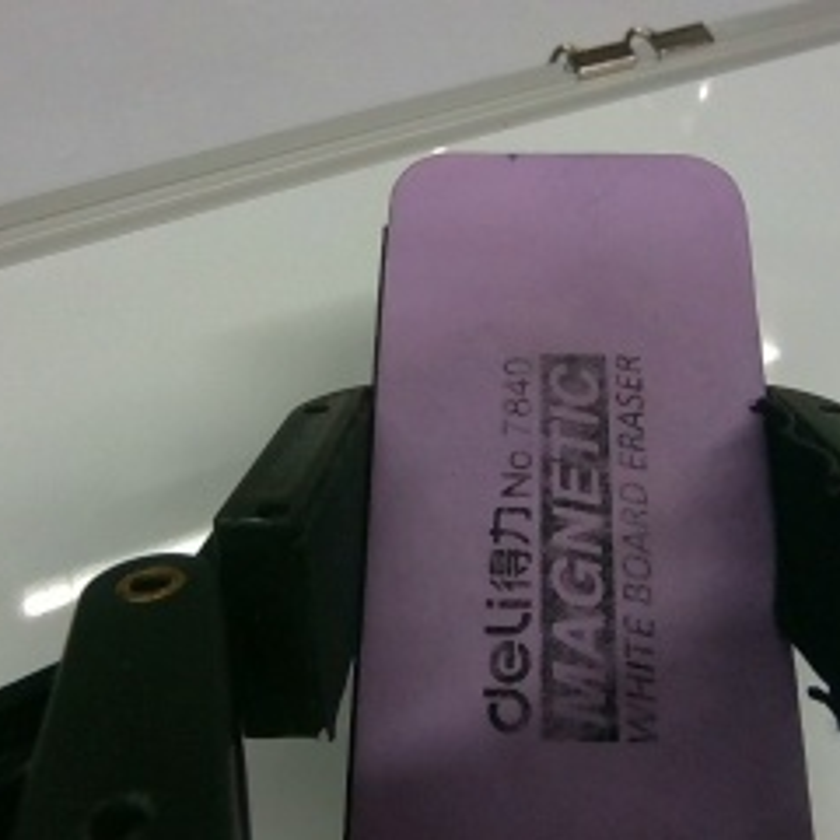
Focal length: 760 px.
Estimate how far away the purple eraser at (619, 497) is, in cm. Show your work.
Real size: about 4.5 cm
Edges: (372, 497), (768, 497)
Apparent size = 768 - 372 = 396 px
Depth = focal length * real size / apparent size = 760 * 4.5 / 396 = 8.6 cm
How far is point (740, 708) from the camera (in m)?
0.079
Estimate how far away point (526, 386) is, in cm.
9.0
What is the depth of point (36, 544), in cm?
15.1
